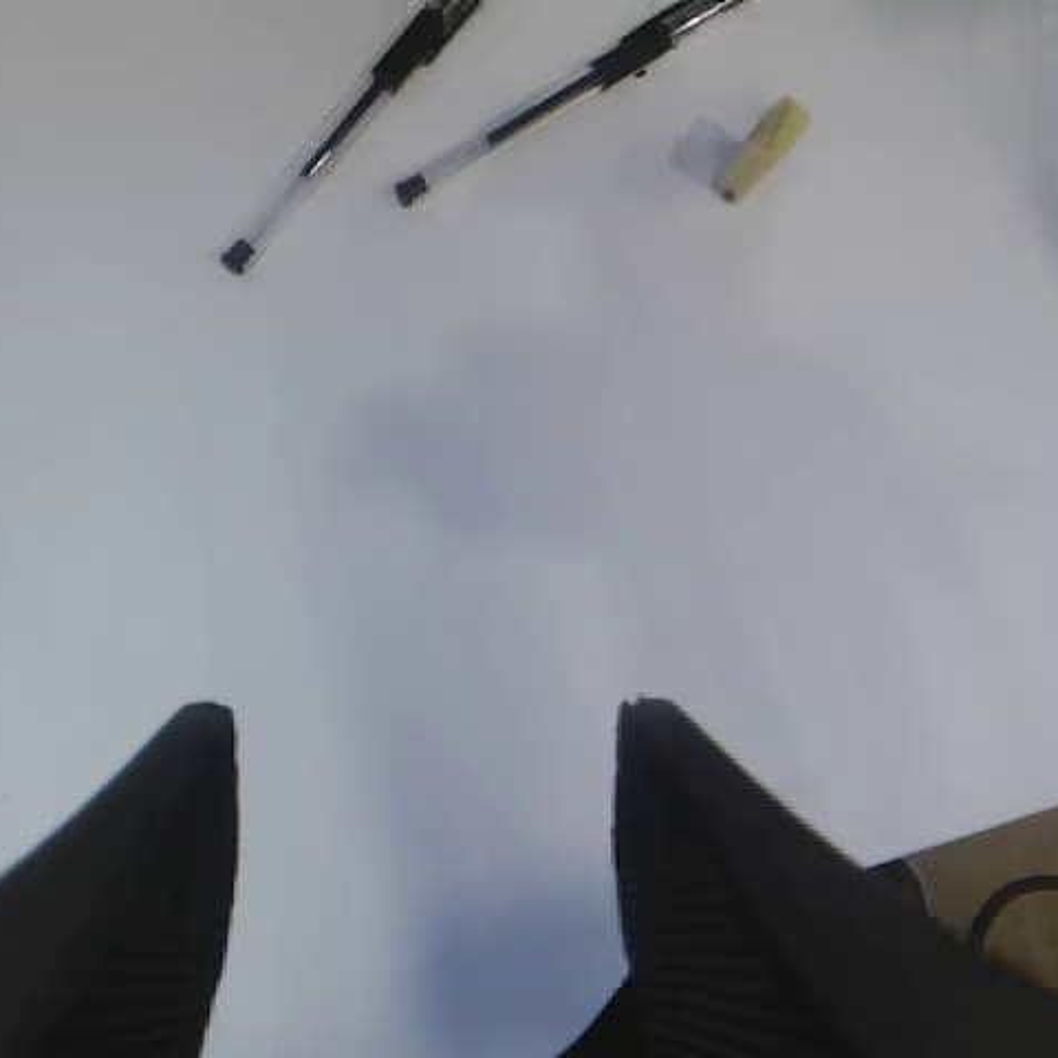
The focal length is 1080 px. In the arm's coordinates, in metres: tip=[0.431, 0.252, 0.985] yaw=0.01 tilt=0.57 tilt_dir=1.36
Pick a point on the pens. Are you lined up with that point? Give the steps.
Pens: at (344, 131)
Where the gripper would land: (318, 728)
Offset right in the image ≈ 0.004 m
Offset up in the image ≈ 0.195 m
Image right, in the arm's axes = (cos(yaw), sin(yaw)) = (cos(0.01), sin(0.01)) = (1.000, 0.010)
Image up, in the arm's axes = (-sin(yaw), cos(yaw)) = (-0.010, 1.000)
Move = offset right · image right + offset up · image up = 0.004 · (1.000, 0.010) + 0.195 · (-0.010, 1.000) = (0.002, 0.195) m
Target = tip + move = (0.431, 0.252) + (0.002, 0.195) = (0.433, 0.447) m
Length of the move = √(0.002² + 0.195²) = 0.195 m
Lined up (within 0.02 m)? 0.195 ≥ 0.02, so no
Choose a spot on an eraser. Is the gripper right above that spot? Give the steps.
Eraser: at (761, 150)
Where the gripper would land: (318, 728)
Offset right in the image ≈ 0.136 m
Offset up in the image ≈ 0.185 m
Image right, in the arm's axes = (cos(yaw), sin(yaw)) = (cos(0.01), sin(0.01)) = (1.000, 0.010)
Image up, in the arm's axes = (-sin(yaw), cos(yaw)) = (-0.010, 1.000)
Move = offset right · image right + offset up · image up = 0.136 · (1.000, 0.010) + 0.185 · (-0.010, 1.000) = (0.134, 0.186) m
Target = tip + move = (0.431, 0.252) + (0.134, 0.186) = (0.565, 0.438) m
Length of the move = √(0.134² + 0.186²) = 0.229 m
Lined up (within 0.02 m)? 0.229 ≥ 0.02, so no
